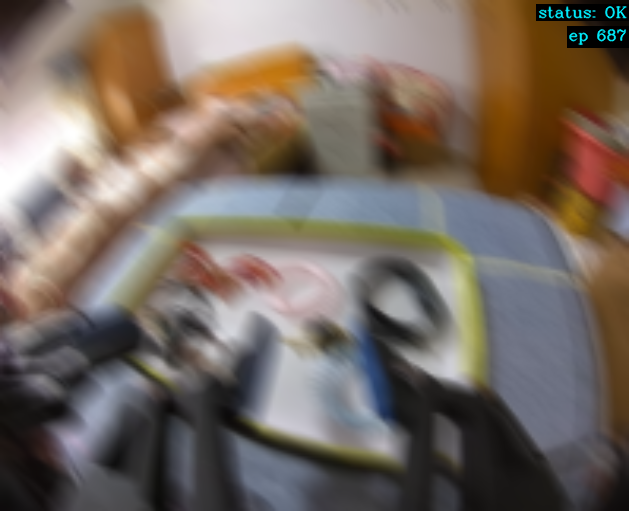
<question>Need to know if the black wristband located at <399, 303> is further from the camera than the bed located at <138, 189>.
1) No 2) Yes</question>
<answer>1)</answer>
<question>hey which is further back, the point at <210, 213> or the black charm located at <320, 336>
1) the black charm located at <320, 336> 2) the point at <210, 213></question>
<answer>2)</answer>
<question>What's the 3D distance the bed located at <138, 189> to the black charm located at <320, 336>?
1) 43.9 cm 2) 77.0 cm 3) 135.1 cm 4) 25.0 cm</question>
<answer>2)</answer>
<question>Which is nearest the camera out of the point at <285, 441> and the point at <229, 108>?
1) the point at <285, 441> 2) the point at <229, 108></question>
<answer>1)</answer>
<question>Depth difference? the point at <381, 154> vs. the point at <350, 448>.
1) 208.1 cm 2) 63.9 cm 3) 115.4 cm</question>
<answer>3)</answer>
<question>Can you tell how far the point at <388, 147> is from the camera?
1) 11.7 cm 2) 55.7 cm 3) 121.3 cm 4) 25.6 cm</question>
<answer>3)</answer>
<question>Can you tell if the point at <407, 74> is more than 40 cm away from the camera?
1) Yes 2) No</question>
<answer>1)</answer>
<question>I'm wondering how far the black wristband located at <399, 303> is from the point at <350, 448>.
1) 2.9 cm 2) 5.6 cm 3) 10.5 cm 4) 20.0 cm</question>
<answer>3)</answer>
